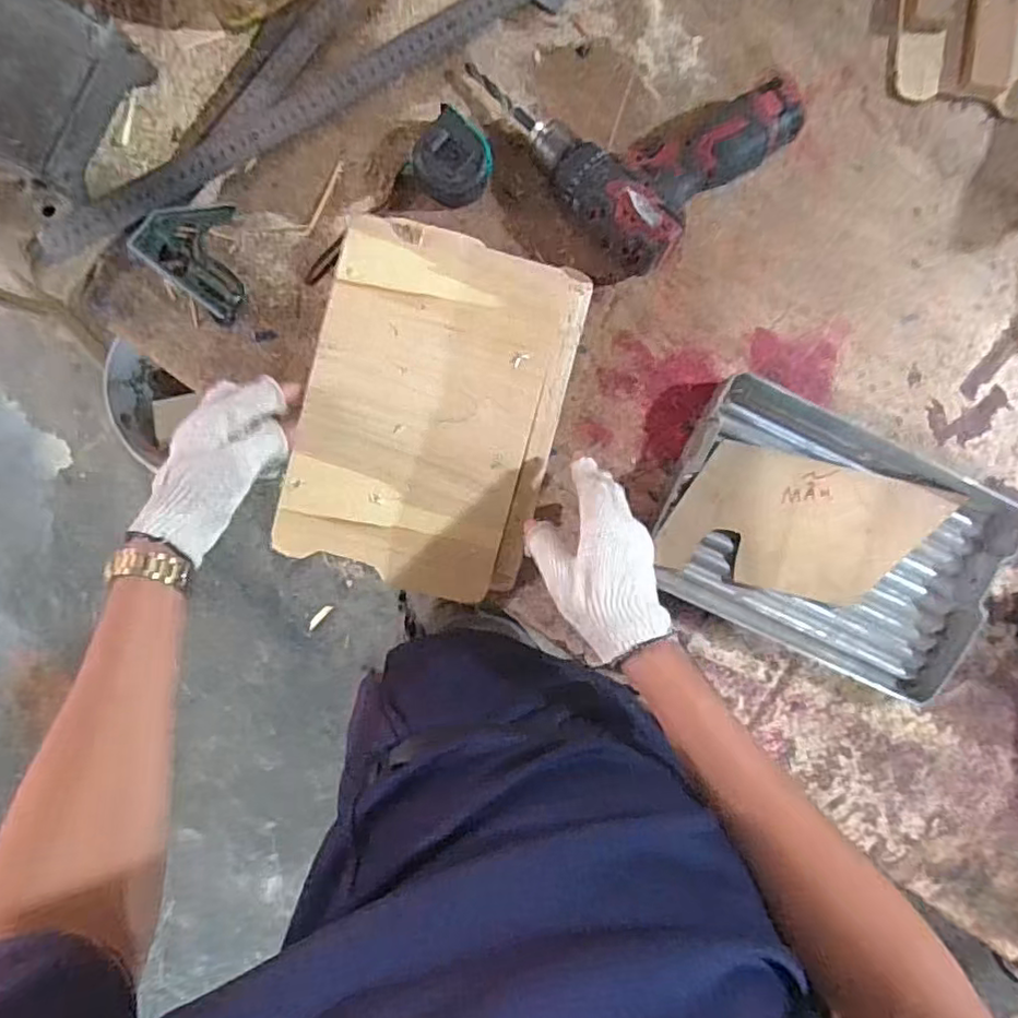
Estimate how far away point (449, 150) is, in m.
0.537
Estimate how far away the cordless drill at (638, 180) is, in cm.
55.9
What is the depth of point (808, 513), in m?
0.599
